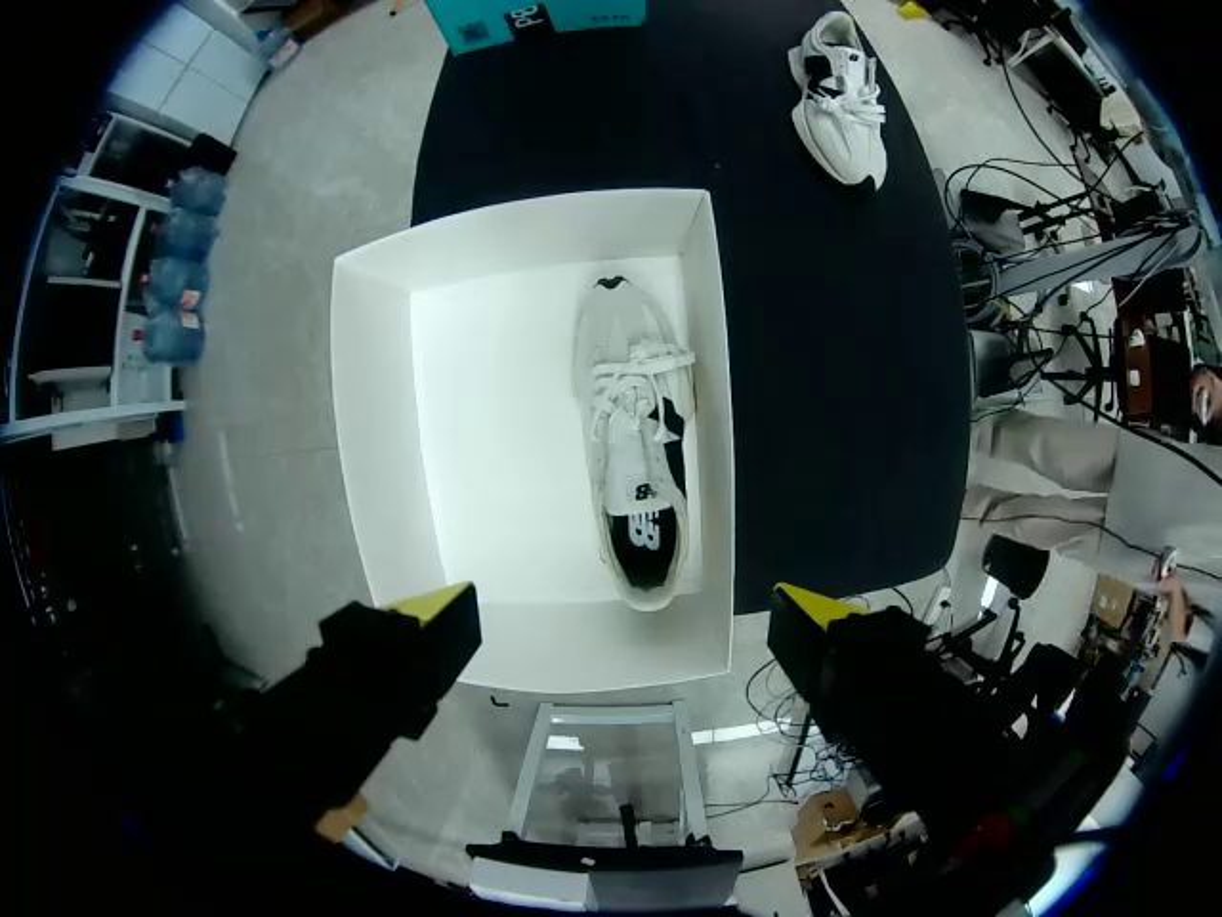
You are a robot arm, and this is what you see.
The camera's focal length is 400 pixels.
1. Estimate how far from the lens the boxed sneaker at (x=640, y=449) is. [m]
It's roughly 0.319 m from the lens.
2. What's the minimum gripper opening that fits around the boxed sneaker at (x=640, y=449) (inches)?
roughly 3.3 in
